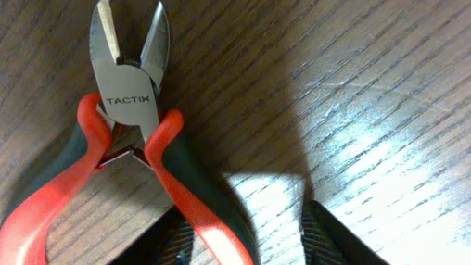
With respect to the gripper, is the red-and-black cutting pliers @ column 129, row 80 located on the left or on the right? left
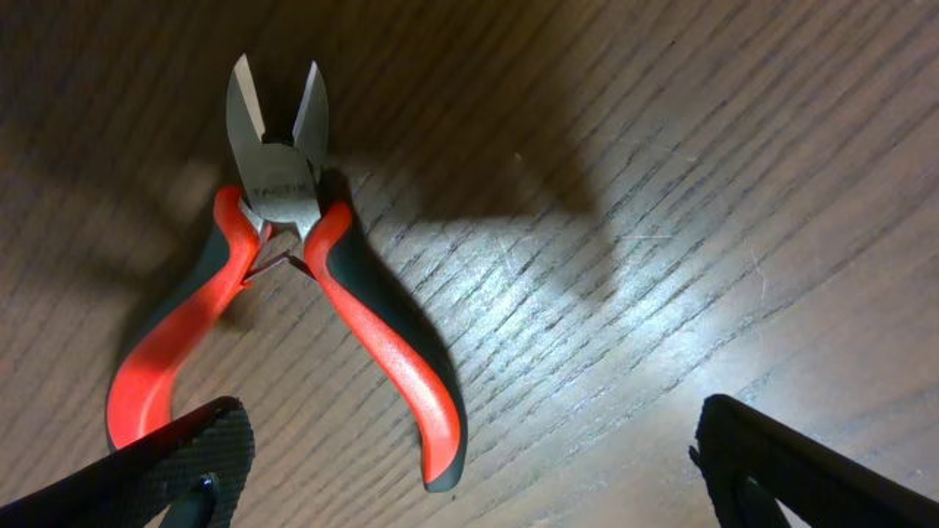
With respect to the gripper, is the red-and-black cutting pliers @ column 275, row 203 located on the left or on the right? left
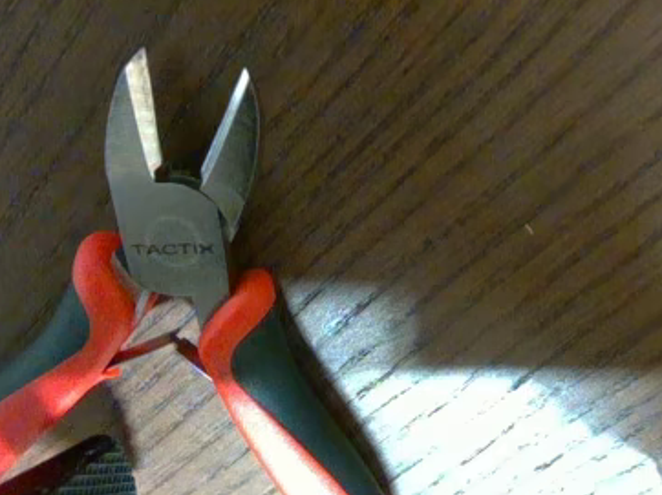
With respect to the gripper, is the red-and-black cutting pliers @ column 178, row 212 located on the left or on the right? left
